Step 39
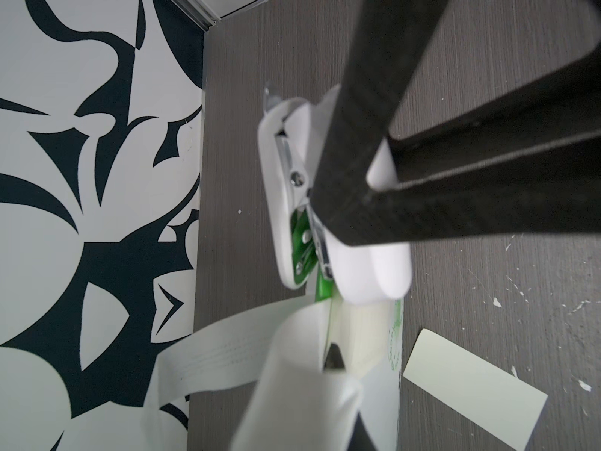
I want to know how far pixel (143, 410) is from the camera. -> 0.455 metres.
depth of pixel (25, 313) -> 0.344 metres.
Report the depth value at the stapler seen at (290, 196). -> 0.071 metres.
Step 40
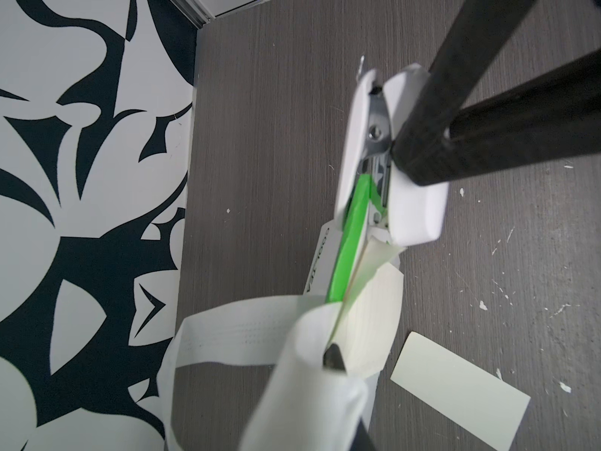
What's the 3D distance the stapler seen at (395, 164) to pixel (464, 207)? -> 0.303 metres.
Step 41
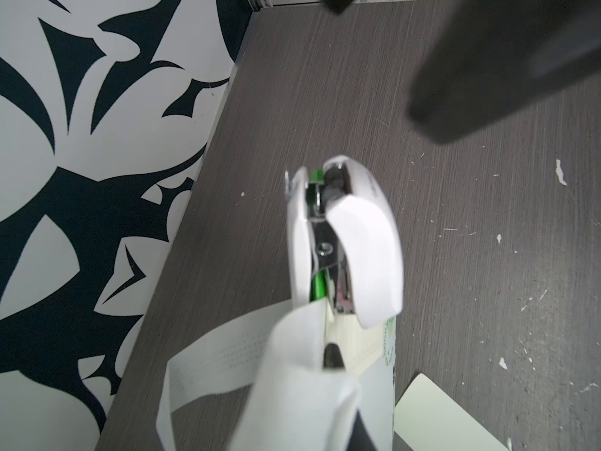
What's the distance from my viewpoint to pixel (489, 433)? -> 0.271 metres.
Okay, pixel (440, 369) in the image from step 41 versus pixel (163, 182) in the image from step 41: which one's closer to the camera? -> Pixel (440, 369) in the image from step 41.
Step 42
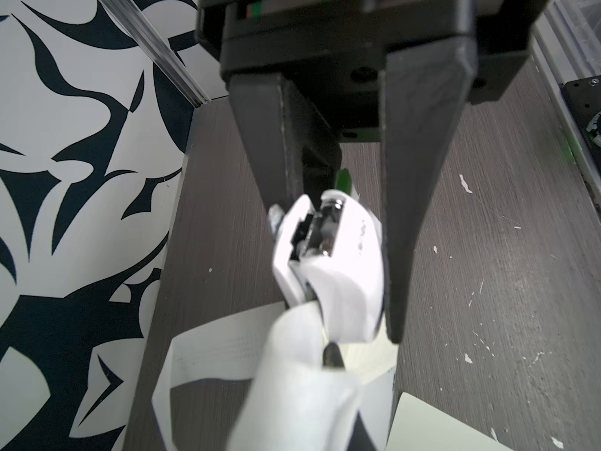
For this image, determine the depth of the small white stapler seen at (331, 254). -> 0.068 metres.
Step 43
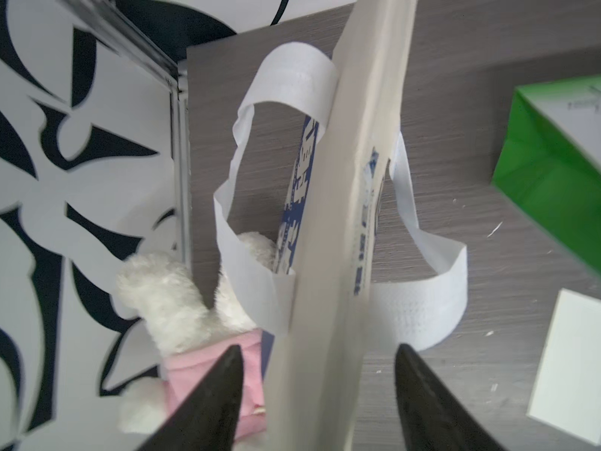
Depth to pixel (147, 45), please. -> 0.409 metres.
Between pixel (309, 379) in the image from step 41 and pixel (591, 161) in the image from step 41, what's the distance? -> 0.451 metres.
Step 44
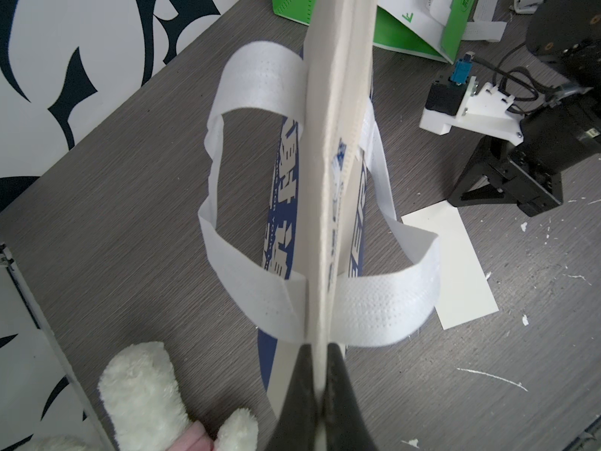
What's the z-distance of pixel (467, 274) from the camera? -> 0.302 metres.
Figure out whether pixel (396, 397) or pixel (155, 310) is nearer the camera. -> Pixel (396, 397).
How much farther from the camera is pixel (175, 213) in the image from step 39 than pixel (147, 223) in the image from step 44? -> 0.137 metres.
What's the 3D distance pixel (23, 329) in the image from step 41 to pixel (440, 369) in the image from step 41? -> 0.497 metres.
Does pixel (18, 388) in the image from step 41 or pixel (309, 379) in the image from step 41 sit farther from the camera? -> Pixel (18, 388) in the image from step 41.
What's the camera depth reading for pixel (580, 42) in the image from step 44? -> 0.136 metres.
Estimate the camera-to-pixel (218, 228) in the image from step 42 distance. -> 0.503 metres.
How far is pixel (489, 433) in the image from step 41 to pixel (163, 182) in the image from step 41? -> 0.553 metres.
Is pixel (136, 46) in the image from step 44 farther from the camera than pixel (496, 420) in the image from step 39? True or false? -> True.
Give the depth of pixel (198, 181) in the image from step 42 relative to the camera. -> 0.565 metres.
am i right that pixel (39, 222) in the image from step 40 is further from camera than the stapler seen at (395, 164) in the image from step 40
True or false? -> True.
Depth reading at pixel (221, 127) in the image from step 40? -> 0.510 metres.
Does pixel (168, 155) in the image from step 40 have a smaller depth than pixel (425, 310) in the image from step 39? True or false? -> False.
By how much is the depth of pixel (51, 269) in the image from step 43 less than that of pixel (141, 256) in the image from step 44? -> 0.082 metres.
